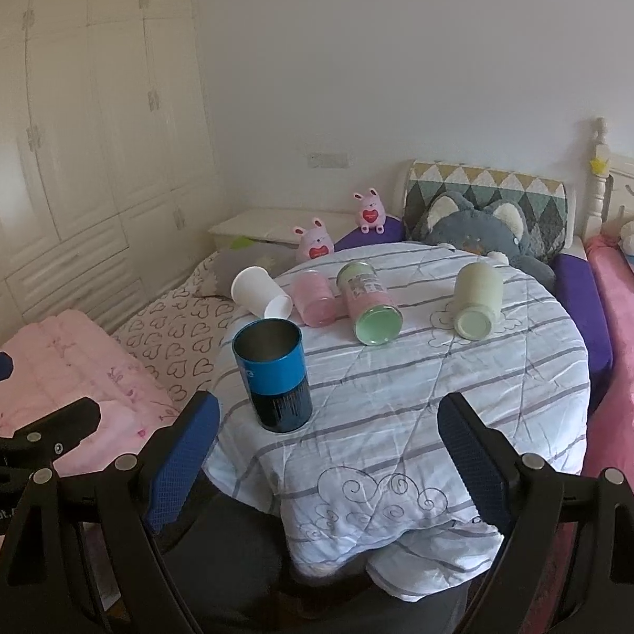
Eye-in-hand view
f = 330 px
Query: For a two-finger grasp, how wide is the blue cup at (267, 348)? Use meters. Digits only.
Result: 0.059
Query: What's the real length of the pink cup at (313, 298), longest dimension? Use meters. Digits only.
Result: 0.090
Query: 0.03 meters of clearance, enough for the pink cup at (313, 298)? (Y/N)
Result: N
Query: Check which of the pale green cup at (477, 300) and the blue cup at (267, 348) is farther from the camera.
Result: pale green cup
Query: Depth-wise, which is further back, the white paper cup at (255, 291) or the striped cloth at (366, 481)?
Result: white paper cup
